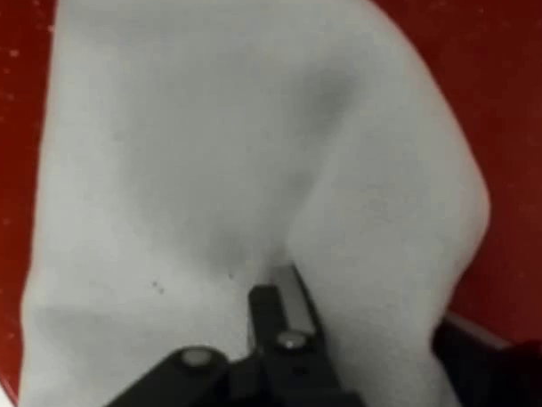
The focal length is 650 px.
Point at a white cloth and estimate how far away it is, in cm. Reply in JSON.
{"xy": [254, 146], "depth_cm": 15.9}
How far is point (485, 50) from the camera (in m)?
0.171
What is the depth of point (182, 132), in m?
0.160
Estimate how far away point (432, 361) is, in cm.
13.3
